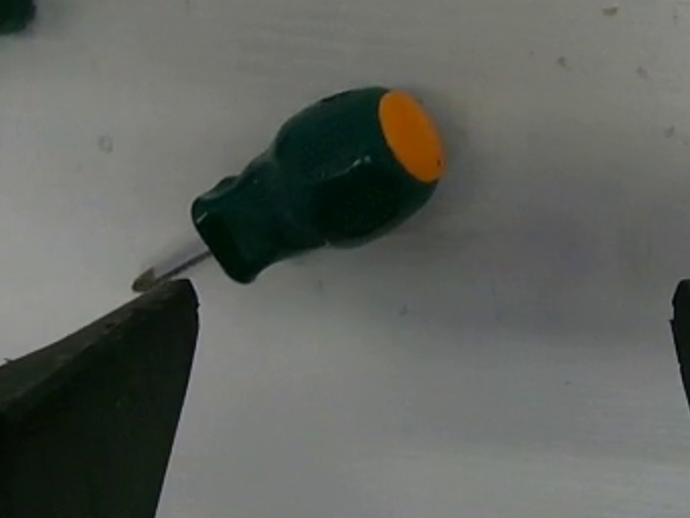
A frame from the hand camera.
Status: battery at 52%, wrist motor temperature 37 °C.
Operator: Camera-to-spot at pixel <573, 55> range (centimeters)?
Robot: 17.3 centimeters
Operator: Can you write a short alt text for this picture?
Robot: A short screwdriver with a dark green handle and an orange end cap lies on a pale surface near the open jaws of a gripper.
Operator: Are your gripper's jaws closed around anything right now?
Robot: No, the jaws are open with nothing held between them.
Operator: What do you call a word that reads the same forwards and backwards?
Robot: It is called a palindrome.
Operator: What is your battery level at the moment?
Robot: My battery is at 52%.
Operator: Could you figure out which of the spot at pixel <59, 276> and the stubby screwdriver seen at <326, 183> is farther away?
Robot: the spot at pixel <59, 276>
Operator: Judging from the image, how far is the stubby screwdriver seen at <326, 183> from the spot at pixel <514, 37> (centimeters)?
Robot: 5.5 centimeters
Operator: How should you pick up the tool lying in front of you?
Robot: Grip it across the thick handle rather than by the thin metal shaft, so it stays steady in the jaws.
